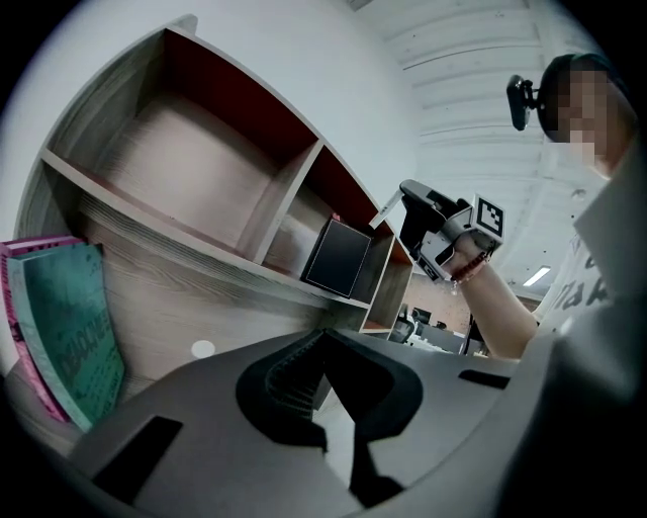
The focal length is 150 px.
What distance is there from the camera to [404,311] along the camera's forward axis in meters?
1.32

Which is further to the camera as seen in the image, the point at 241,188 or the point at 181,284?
the point at 241,188

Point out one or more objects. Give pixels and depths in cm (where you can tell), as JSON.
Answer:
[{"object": "holder", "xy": [339, 258], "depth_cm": 25.2}, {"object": "books", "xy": [70, 324]}]

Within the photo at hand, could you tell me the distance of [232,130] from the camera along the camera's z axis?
0.22 m

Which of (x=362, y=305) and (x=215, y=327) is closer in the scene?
(x=215, y=327)

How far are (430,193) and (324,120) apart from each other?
35.2cm

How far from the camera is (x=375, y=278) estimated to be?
1.271 ft

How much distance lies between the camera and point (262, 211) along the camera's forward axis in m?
0.23

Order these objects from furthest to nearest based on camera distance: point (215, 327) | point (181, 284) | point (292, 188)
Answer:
point (215, 327) > point (181, 284) > point (292, 188)

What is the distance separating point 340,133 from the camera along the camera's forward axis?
390mm

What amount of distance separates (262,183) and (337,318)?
0.39 meters

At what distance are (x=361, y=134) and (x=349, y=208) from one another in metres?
0.33

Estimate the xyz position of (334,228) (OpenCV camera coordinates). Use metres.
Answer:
(0.021, -0.047, 0.255)

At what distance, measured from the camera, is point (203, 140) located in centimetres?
19.3

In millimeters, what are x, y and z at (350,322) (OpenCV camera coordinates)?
(76, 177, 384)

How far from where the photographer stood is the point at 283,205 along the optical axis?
18.4 cm

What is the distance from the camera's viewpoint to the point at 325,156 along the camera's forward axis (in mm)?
233

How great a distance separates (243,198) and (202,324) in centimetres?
26.0
